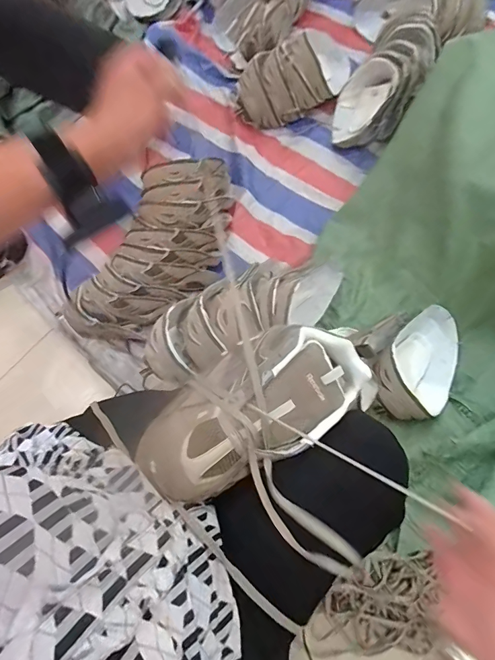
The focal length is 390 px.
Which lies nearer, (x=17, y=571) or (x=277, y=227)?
(x=17, y=571)

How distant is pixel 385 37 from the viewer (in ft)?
3.271

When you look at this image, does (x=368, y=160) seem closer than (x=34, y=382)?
No

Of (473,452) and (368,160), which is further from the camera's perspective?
(368,160)

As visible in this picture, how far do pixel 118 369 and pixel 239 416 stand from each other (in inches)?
21.59

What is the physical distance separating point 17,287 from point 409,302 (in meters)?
0.905

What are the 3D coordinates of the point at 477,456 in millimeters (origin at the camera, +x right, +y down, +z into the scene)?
(398, 218, 666)

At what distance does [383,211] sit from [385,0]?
2.198 ft

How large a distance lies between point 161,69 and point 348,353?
0.332m

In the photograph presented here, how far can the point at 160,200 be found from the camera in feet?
2.694

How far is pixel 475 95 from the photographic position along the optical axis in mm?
745

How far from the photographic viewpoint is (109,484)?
365 millimetres

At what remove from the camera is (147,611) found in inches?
9.90

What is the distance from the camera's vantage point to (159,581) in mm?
282

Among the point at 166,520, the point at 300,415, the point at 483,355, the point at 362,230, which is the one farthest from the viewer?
the point at 362,230

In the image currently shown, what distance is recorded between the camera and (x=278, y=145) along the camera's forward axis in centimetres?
102.6

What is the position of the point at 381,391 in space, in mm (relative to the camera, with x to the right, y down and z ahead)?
(264, 122, 763)

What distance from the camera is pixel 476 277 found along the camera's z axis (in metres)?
0.761

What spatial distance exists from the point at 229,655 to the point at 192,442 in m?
0.182

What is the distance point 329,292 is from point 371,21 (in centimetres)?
84.8

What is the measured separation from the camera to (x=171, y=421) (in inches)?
15.74

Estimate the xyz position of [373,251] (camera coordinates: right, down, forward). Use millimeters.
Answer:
(282, -177, 863)

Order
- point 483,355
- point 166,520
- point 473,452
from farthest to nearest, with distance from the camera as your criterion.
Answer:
point 483,355 > point 473,452 > point 166,520
